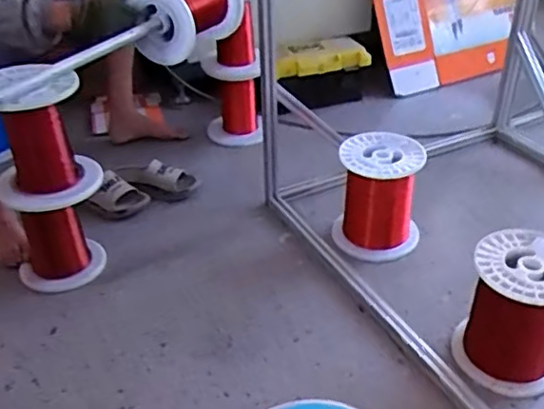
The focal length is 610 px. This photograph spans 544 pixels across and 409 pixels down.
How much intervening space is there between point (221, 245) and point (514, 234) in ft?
2.22

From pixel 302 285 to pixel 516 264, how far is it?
469 mm

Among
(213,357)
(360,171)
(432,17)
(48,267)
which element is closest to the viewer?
(213,357)

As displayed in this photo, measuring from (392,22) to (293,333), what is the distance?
51.50 inches

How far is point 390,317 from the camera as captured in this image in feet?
4.03

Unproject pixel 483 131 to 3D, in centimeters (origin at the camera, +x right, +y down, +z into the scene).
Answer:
(65.5, -22.5, 187.0)

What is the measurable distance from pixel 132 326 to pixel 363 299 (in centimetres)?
48.0

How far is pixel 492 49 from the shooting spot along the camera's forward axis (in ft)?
7.21

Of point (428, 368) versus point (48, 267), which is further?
point (48, 267)

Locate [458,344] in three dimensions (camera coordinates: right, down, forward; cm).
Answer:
(36.2, 27.2, 115.5)

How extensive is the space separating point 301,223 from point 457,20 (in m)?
1.17

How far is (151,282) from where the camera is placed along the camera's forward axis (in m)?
1.37

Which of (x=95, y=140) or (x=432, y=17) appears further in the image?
(x=432, y=17)

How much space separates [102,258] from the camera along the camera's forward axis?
4.715ft

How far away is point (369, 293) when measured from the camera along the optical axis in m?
1.29

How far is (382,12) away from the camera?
6.910ft

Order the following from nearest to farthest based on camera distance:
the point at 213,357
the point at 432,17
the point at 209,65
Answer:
the point at 213,357 → the point at 209,65 → the point at 432,17

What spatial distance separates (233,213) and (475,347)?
0.70 m

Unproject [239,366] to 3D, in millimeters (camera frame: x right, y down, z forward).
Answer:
(-64, 317, 1181)

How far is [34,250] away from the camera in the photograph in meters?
1.57

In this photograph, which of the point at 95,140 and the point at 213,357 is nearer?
the point at 213,357

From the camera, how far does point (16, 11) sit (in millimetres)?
1426

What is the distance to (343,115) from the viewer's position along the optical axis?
6.937ft
